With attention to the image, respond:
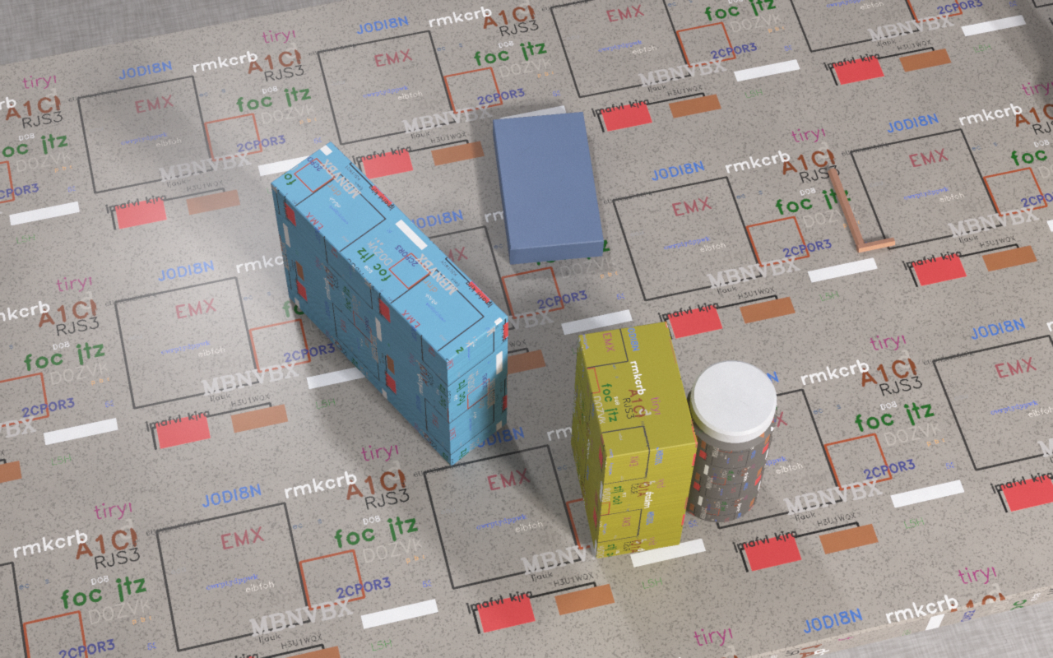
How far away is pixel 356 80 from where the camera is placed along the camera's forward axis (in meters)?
1.834

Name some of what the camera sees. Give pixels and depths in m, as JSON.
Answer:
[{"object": "box", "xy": [392, 303], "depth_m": 1.533}, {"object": "jar", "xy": [730, 438], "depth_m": 1.512}]

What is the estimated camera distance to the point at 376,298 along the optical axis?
1.550 metres

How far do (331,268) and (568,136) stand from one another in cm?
28.2

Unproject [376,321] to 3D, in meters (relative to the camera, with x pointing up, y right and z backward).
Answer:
(0.006, -0.110, -1.582)

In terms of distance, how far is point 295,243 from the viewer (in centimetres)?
162.5

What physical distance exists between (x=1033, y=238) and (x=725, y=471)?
1.269 feet

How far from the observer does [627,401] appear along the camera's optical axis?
149.1 centimetres

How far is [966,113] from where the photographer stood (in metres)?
1.825

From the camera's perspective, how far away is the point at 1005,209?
5.831ft

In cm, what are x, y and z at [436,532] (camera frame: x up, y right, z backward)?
(-15.3, -6.8, -162.5)

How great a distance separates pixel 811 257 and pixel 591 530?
12.15 inches

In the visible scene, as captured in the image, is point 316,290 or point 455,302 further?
point 316,290

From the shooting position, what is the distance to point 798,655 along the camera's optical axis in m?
1.599

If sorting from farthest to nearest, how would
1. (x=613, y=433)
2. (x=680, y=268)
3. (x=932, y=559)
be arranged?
(x=680, y=268)
(x=932, y=559)
(x=613, y=433)

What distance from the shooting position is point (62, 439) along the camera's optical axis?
166.0 cm

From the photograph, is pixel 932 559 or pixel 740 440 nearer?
pixel 740 440

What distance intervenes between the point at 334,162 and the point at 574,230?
23.3cm
